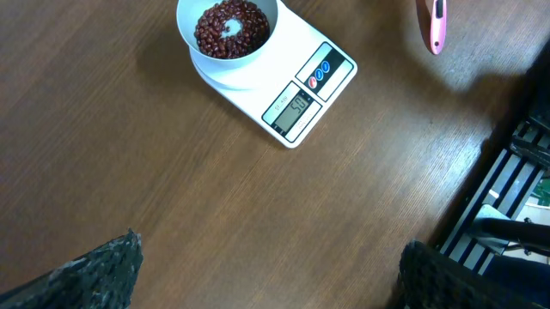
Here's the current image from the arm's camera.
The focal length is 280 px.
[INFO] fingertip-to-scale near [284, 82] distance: 31.2 cm.
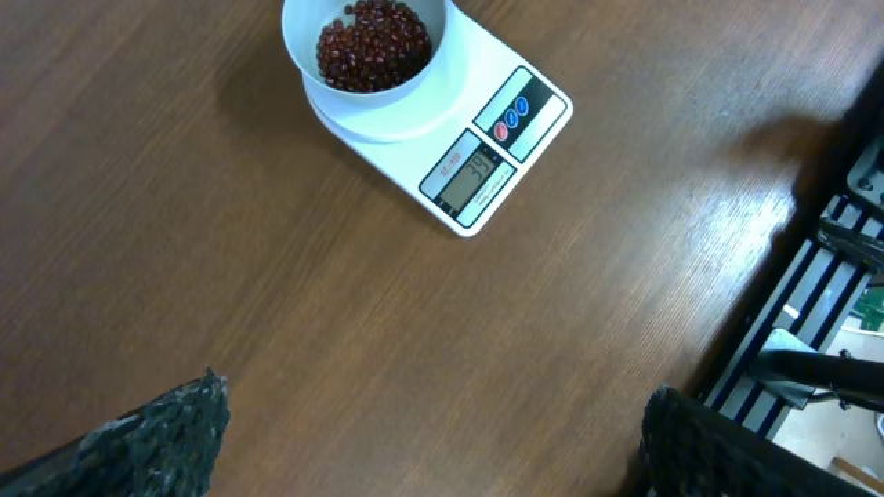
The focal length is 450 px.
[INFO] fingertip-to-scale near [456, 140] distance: 30.9 cm.
